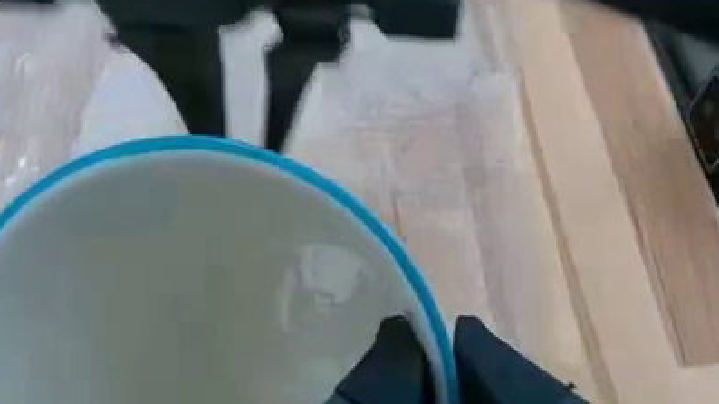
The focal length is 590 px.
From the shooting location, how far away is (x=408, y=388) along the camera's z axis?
73 millimetres

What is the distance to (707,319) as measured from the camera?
0.979 feet

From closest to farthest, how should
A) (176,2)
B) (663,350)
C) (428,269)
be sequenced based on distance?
(176,2)
(663,350)
(428,269)

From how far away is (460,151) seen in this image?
380mm

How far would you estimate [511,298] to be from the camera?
1.057ft

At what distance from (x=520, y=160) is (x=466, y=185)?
3.9 centimetres

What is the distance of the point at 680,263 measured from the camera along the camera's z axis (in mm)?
317

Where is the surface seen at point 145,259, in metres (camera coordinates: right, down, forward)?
(-0.044, 0.012, 0.122)

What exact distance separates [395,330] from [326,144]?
0.311 m

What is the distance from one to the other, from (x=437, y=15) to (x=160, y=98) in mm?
281

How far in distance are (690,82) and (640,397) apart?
21.5 centimetres

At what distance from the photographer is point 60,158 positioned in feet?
1.419

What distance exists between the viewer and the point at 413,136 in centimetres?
39.2

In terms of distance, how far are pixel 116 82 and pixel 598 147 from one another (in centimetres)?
35.5

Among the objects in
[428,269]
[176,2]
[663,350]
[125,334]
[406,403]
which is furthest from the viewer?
[428,269]

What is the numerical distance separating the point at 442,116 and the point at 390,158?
0.047m

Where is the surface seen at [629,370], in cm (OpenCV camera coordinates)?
(14.0, 8.7, 29.1)

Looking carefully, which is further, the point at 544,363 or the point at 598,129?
the point at 598,129

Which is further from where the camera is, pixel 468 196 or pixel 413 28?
pixel 468 196

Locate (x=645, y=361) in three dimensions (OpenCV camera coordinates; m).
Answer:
(0.149, 0.083, 0.293)

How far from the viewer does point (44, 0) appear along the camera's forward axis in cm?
24.5

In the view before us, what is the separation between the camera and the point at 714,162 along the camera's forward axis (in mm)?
329

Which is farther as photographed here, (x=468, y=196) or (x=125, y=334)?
(x=468, y=196)
